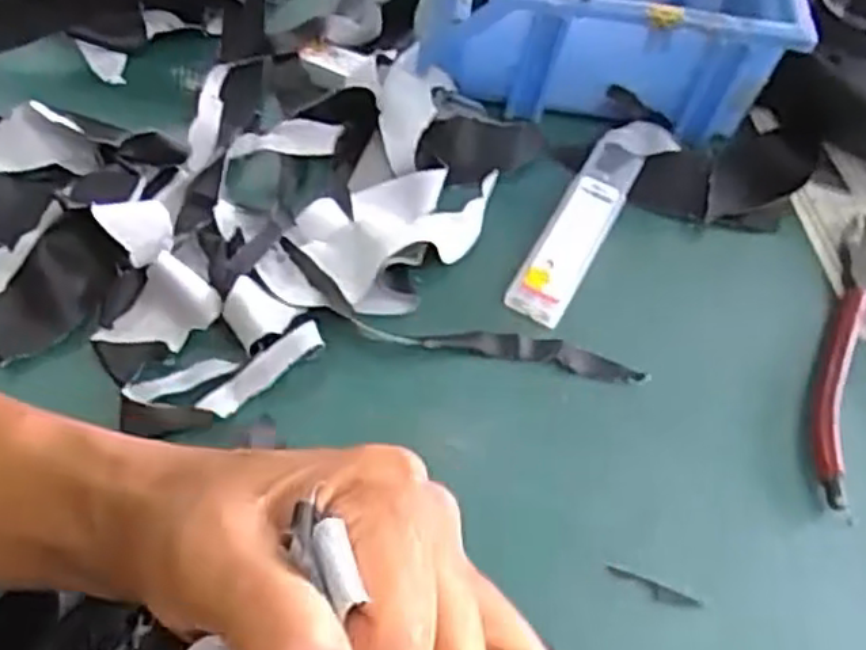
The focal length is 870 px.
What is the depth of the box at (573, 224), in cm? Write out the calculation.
Opposite edges: (625, 147), (525, 317)
Real size ≈ 9.3 cm
Apparent size = √((625 − 525)² + (317 − 147)²) = 197 px
Depth = focal length × real size ÷ apparent size = 870 × 9.3 ÷ 197 = 41.1 cm
